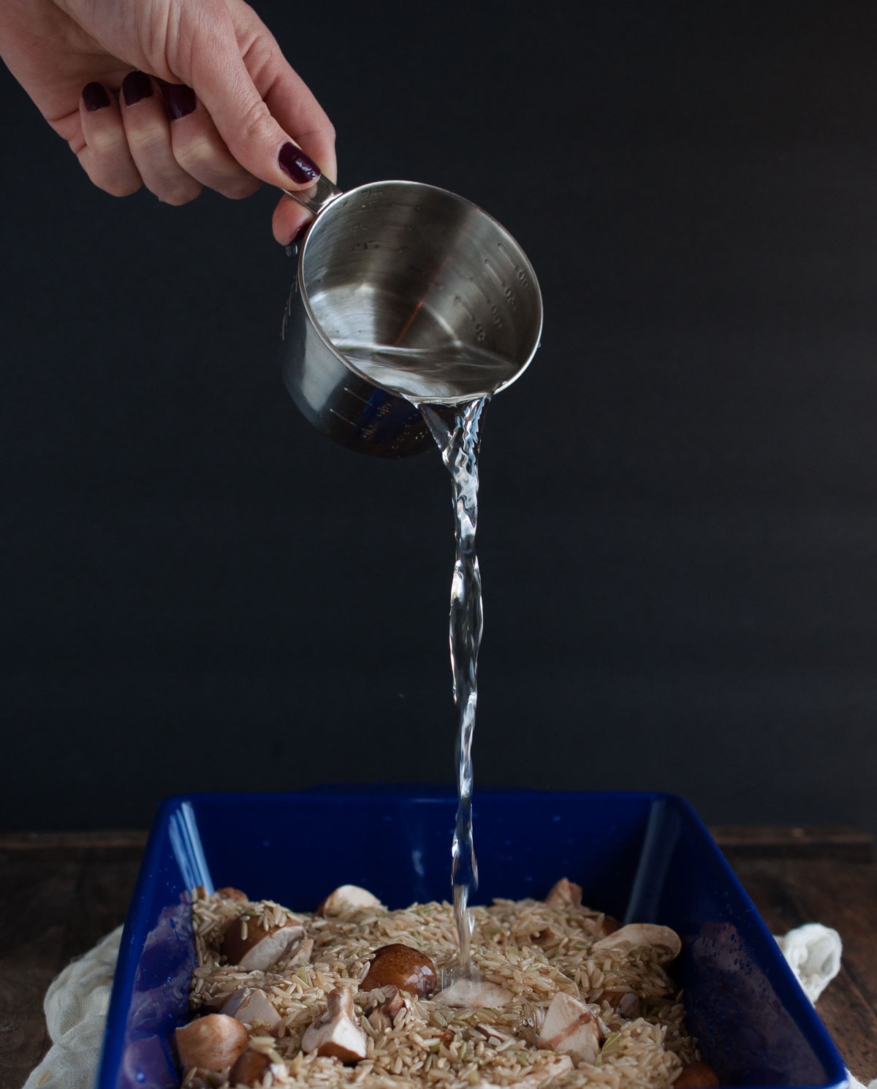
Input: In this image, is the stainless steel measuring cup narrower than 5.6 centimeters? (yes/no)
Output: No.
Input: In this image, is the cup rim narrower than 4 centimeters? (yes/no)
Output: No.
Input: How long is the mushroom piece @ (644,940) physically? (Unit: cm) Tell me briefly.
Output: Somewhere around 2.8 centimeters.
